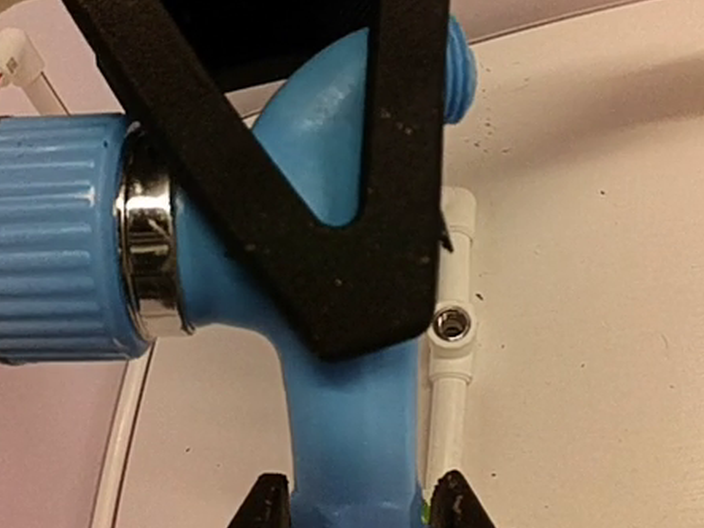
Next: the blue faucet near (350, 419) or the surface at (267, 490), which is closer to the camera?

The blue faucet near (350, 419).

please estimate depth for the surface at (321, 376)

2.6 in.

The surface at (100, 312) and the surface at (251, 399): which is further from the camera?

The surface at (251, 399).

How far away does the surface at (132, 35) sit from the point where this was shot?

2.1 in.

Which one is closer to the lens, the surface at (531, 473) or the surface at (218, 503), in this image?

The surface at (531, 473).

